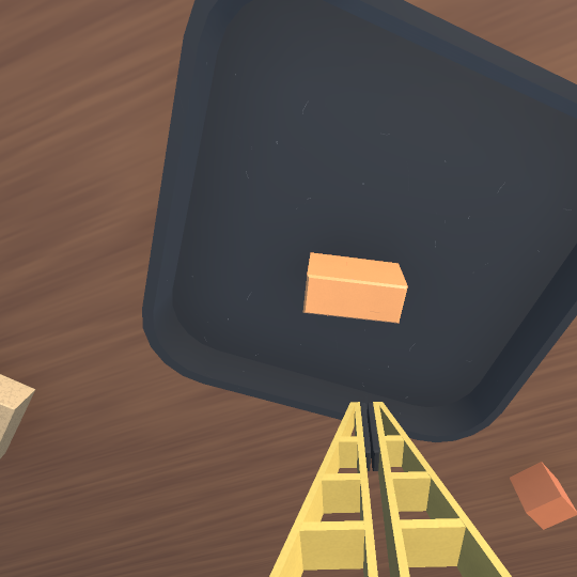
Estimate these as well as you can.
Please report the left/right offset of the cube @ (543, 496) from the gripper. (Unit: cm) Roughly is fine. 16 cm to the right.
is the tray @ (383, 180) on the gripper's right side Yes.
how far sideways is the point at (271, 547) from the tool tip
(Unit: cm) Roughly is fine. 8 cm to the left.
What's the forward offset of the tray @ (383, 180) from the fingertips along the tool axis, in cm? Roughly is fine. 12 cm.
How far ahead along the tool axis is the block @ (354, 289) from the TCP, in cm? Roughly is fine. 8 cm.
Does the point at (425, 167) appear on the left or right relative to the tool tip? Right.
